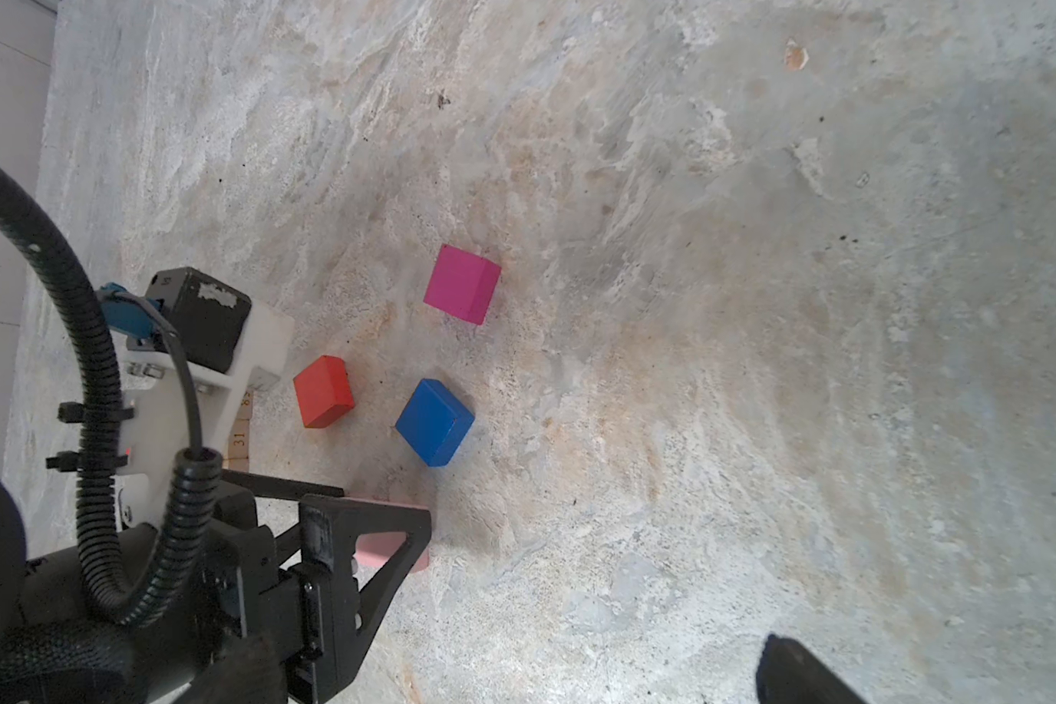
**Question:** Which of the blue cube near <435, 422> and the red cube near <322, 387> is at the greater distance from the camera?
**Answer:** The red cube

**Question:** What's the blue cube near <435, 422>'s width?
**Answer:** About 3.3 cm

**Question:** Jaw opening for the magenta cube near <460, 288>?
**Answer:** About 3.3 cm

